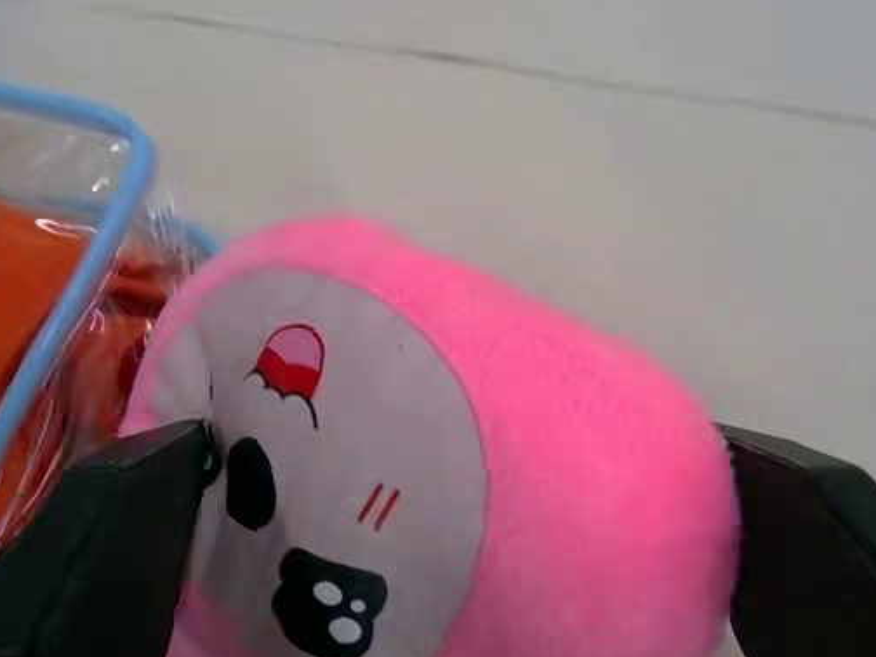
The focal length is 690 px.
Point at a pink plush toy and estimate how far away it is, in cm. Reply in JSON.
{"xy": [463, 555], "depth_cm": 7.7}
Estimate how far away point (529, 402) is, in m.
0.08
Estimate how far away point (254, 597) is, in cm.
9.2
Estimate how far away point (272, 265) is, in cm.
10.0
